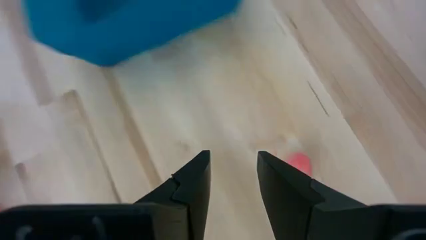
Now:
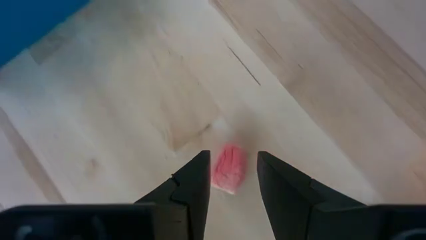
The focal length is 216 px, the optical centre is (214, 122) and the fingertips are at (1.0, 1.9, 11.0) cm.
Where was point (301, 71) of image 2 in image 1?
[361, 111]
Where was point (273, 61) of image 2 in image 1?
[340, 100]
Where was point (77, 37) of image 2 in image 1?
[189, 49]
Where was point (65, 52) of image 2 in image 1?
[178, 58]
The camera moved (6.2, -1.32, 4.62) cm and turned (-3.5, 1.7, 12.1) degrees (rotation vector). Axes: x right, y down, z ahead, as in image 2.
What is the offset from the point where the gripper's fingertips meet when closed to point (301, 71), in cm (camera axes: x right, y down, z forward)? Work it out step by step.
Same point in image 1: (361, 111)
Lens distortion: small
Corrected for the turn = (361, 111) rotated by (3.5, -1.7, -12.1) degrees = (346, 68)
Disparity in x = 346 - 301 = 45 px
Pixels from centre = 346 - 214 = 132 px
Depth = (focal length * move right - pixels from centre * move ahead) / disparity = (216 * 6.2 - 132 * 4.62) / 45 = (1339.2 - 609.84) / 45 = 729.36 / 45 = 16.2 cm
Right of the camera = (x - centre x) * depth / focal length = (301 - 214) * 16.2 / 216 = 6.5 cm
Down from the camera = (y - centre y) * depth / focal length = (71 - 122) * 16.2 / 216 = -3.8 cm
Offset = (right, down, depth) - fingertips = (6.5, -3.8, 16.2) - (1.0, 1.9, 11.0) = (5.5, -5.7, 5.2) cm
Between the fingers? no
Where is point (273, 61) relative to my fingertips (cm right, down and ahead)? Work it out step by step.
Same point in image 1: (340, 100)
Lens distortion: small
Corrected for the turn = (340, 100) rotated by (3.5, -1.7, -12.1) degrees = (324, 62)
Disparity in x = 324 - 273 = 51 px
Pixels from centre = 324 - 214 = 110 px
Depth = (focal length * move right - pixels from centre * move ahead) / disparity = (216 * 6.2 - 110 * 4.62) / 51 = (1339.2 - 508.2) / 51 = 831 / 51 = 16.3 cm
Right of the camera = (x - centre x) * depth / focal length = (273 - 214) * 16.3 / 216 = 4.5 cm
Down from the camera = (y - centre y) * depth / focal length = (61 - 122) * 16.3 / 216 = -4.6 cm
Offset = (right, down, depth) - fingertips = (4.5, -4.6, 16.3) - (1.0, 1.9, 11.0) = (3.5, -6.5, 5.3) cm
Between the fingers? no
